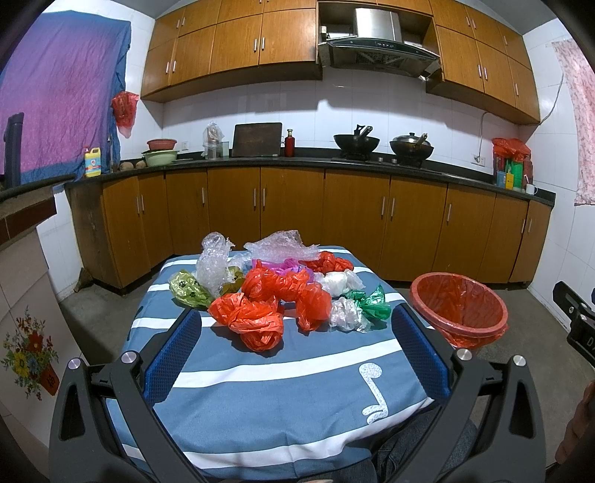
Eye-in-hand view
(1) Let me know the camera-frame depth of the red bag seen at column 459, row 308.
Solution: Approx. 536 millimetres.
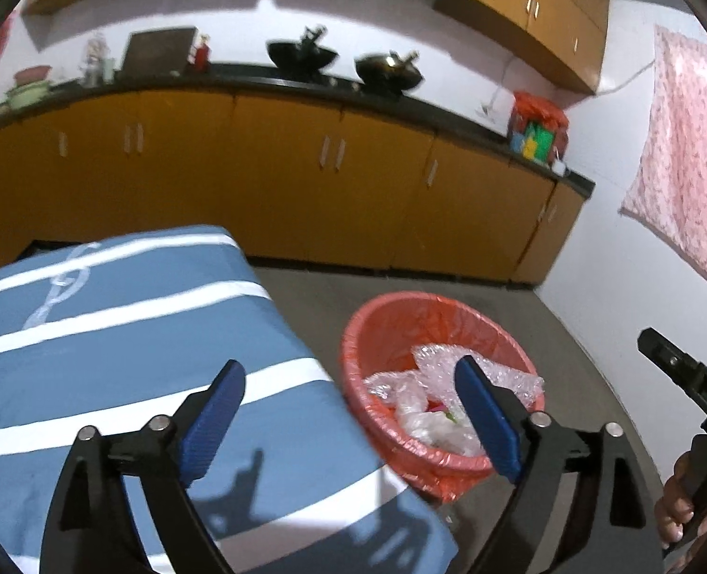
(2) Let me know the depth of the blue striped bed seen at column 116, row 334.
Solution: Approx. 226 millimetres.
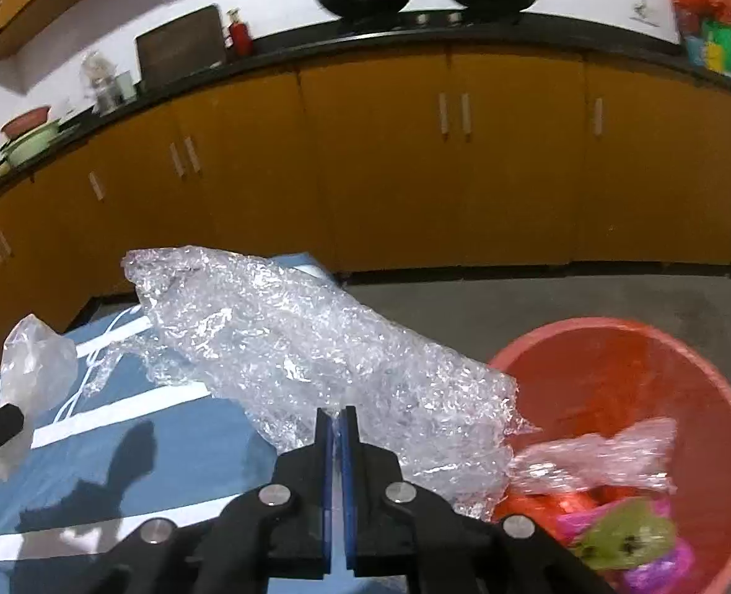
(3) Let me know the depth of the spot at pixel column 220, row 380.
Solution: Approx. 136 millimetres.
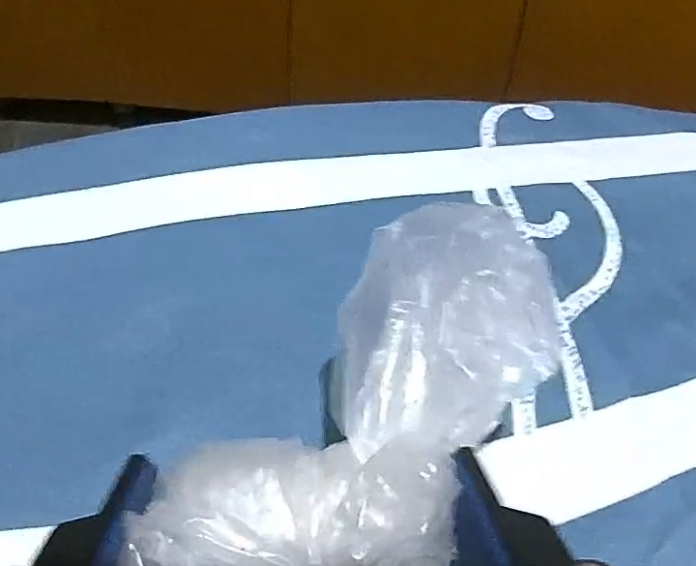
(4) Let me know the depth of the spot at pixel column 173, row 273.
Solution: Approx. 183 millimetres.
